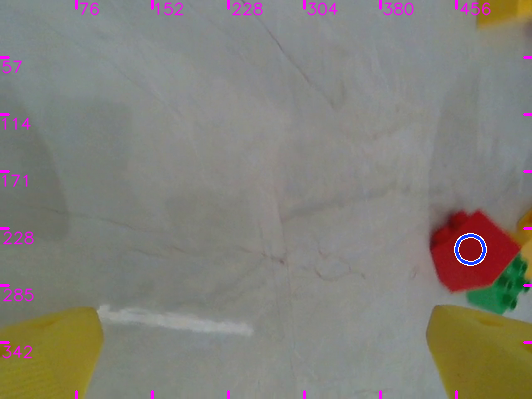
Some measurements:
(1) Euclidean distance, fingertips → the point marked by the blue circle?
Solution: 13.1 cm
